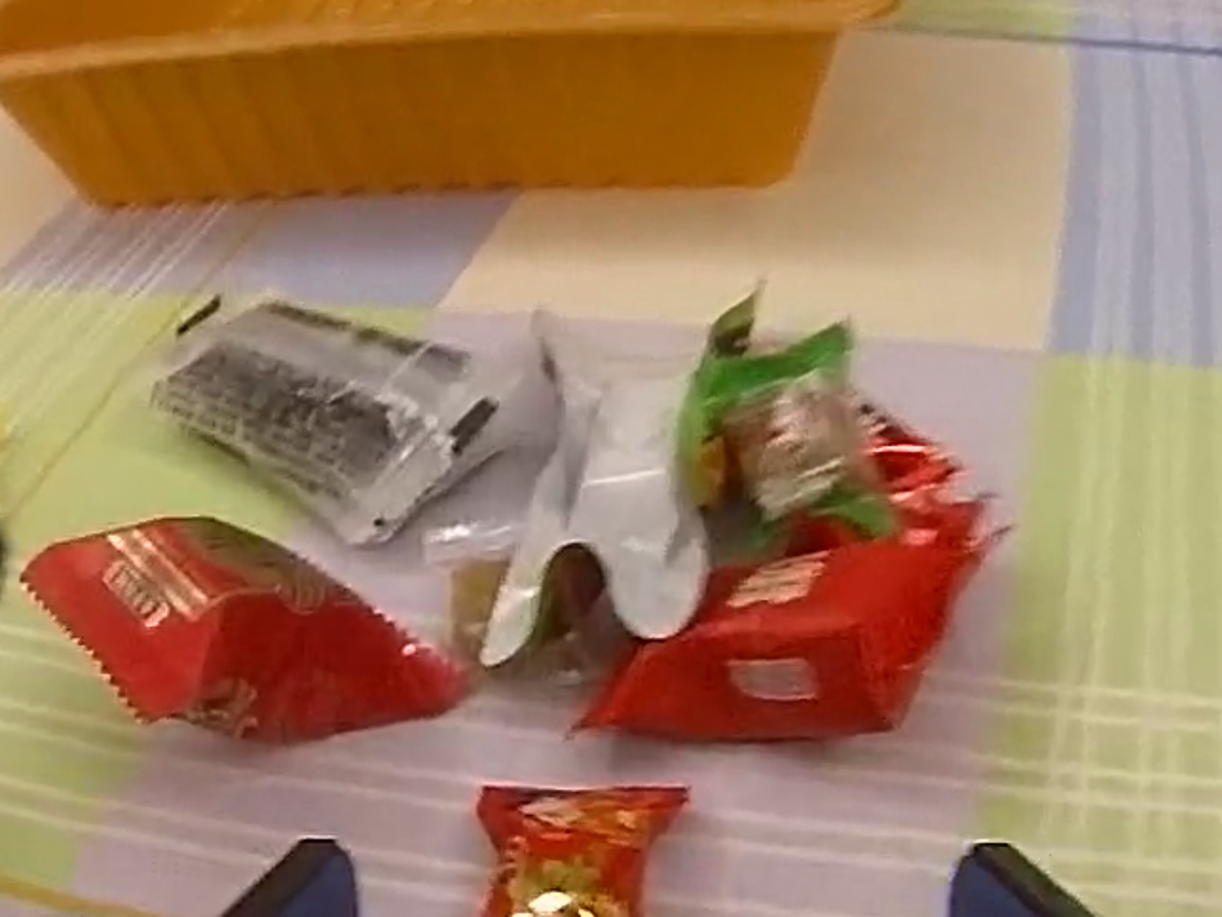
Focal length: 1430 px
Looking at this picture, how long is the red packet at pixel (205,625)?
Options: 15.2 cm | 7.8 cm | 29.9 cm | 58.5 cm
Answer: 7.8 cm
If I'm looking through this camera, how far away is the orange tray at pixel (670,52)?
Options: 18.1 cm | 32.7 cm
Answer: 32.7 cm
